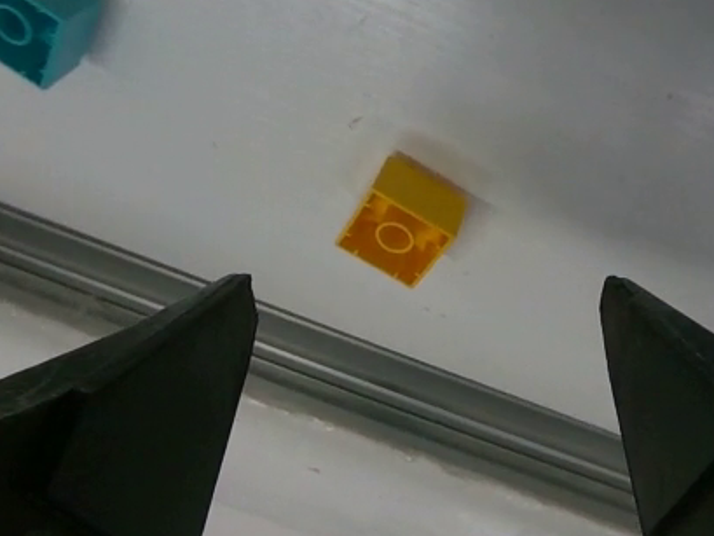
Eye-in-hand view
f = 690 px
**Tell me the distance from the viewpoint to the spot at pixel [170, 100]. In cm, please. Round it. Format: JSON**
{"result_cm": 25}

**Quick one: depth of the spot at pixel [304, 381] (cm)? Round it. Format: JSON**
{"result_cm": 35}

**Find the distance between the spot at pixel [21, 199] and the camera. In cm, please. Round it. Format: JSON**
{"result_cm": 31}

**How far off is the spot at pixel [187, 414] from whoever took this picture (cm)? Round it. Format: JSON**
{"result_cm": 12}

